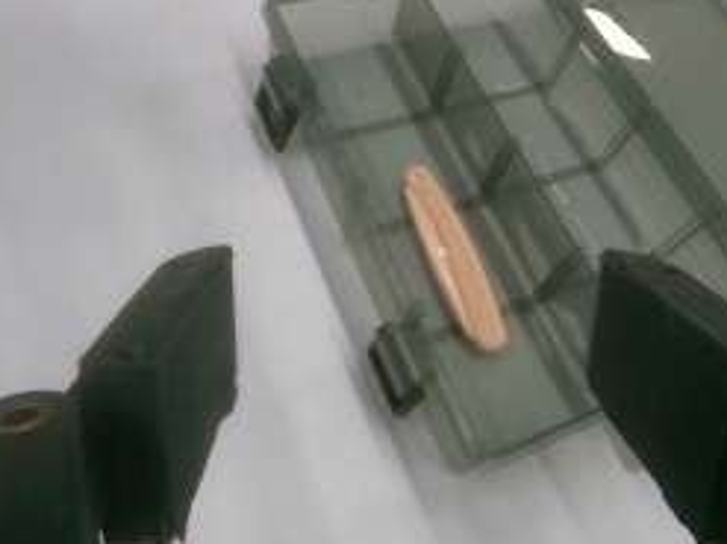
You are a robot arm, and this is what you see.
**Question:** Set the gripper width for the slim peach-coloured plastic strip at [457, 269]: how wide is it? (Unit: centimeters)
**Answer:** 1.8

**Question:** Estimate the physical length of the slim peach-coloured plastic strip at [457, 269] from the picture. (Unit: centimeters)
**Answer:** 8.2

